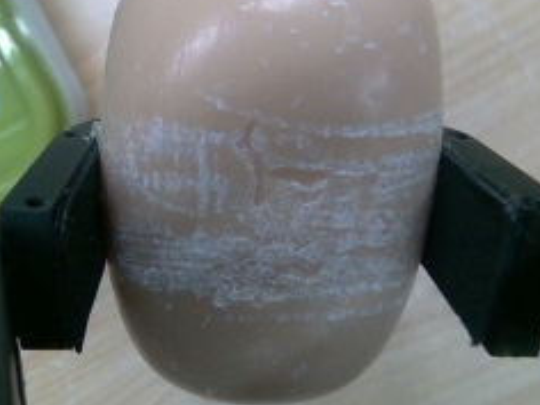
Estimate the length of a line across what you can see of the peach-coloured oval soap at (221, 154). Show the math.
True span ~ 5.4 cm
Opposite edges: (101, 154), (438, 154)
Apparent span = 438 - 101 = 337 px
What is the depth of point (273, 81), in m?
0.068
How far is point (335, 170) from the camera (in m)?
0.073
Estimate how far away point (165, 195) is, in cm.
7.5
